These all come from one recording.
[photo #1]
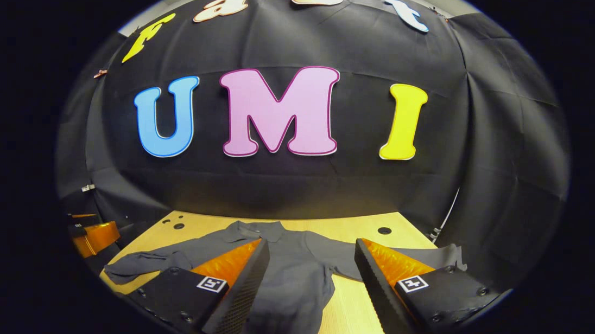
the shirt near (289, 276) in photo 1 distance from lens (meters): 0.357
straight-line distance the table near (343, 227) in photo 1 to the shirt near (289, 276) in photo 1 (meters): 0.310
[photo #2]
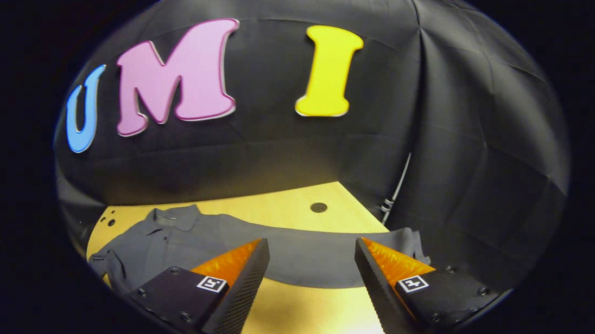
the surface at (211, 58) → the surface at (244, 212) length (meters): 0.483
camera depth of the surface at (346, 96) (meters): 0.455
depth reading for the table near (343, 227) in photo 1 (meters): 0.592
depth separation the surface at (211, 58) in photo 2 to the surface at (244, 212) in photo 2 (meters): 0.194
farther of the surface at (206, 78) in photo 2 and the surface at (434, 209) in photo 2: surface at (434, 209) in photo 2
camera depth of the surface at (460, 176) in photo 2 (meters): 0.426
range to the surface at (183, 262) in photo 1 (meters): 0.348
